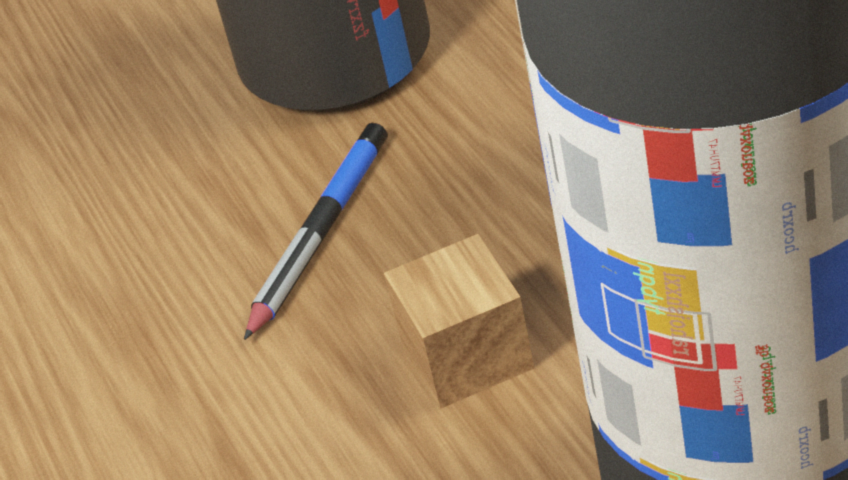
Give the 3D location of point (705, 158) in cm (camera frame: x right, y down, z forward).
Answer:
(5.4, -1.6, 40.2)

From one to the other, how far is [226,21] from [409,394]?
146mm

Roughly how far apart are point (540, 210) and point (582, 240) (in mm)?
169

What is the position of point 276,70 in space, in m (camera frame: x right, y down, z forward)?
(-0.045, -0.052, 0.643)

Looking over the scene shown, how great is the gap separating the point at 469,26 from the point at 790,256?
0.891 feet

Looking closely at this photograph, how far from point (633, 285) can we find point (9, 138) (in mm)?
301

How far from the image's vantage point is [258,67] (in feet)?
2.123

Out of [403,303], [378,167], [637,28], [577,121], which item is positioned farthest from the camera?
[378,167]

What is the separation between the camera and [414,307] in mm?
550

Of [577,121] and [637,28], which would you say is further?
[577,121]

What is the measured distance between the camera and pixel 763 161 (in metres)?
0.403

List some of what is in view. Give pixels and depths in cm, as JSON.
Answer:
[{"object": "pen", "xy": [315, 227], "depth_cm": 61.0}]

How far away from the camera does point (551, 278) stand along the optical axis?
0.589 meters

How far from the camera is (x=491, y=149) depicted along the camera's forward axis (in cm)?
63.2

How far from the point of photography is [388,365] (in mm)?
575

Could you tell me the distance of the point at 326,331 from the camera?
589 mm

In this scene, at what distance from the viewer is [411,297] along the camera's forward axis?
21.77 inches

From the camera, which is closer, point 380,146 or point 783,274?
point 783,274
